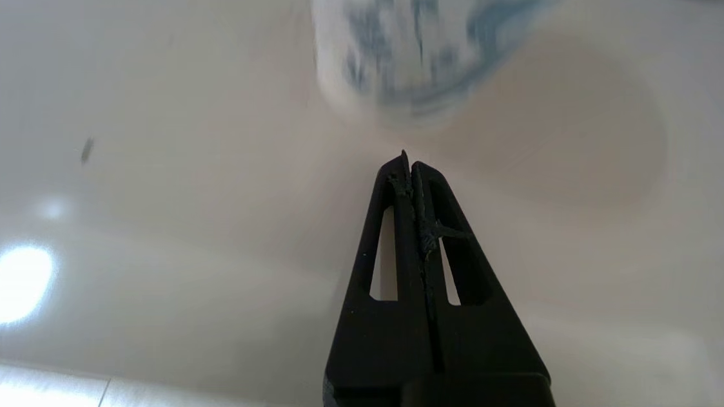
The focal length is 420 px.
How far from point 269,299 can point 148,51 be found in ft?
0.255

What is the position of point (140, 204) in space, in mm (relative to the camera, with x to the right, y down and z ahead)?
(-56, 0, 108)

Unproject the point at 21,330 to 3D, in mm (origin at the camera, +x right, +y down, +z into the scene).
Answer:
(-77, 29, 98)

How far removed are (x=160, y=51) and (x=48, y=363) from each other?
0.084 m

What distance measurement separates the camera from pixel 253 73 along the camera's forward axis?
4.81 inches

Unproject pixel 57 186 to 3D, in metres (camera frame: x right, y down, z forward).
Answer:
(-0.076, -0.004, 0.106)

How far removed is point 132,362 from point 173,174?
4.6cm

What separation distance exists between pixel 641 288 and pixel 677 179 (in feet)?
0.127

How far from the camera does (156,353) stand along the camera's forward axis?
0.100 metres

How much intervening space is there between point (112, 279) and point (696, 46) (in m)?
0.202

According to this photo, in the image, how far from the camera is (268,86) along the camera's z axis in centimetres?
12.2

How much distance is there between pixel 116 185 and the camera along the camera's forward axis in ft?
0.355

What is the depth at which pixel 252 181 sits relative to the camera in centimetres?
11.3

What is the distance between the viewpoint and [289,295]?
0.106 metres

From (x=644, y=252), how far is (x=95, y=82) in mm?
165

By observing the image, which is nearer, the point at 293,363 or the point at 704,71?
the point at 293,363

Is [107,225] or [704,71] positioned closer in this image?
[107,225]

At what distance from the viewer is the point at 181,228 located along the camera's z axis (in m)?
0.107

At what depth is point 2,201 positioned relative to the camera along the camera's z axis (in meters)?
0.104

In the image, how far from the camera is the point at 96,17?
0.398 ft
